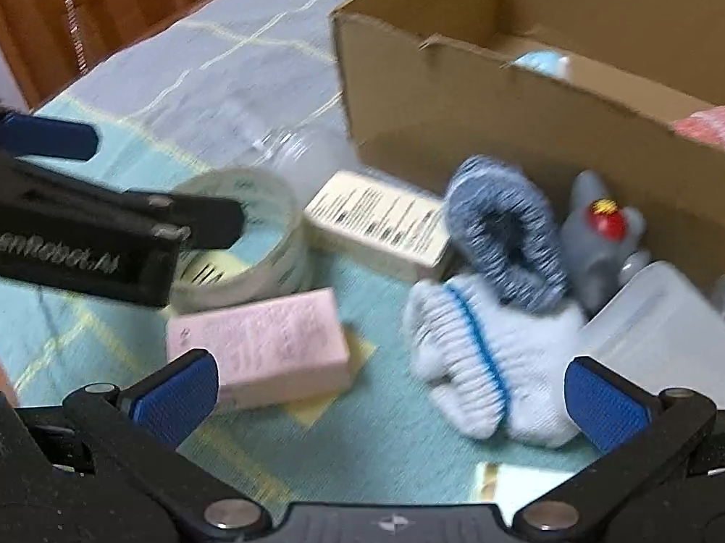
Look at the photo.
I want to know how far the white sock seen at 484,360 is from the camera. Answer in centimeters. Around 20.3 centimeters
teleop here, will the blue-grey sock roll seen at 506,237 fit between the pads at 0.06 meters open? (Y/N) Y
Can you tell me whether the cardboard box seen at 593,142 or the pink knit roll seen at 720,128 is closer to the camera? The cardboard box
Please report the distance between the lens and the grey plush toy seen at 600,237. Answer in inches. Around 8.0 inches
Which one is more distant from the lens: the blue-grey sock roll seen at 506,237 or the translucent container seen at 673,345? The blue-grey sock roll
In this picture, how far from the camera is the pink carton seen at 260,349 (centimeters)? Around 21.9 centimeters
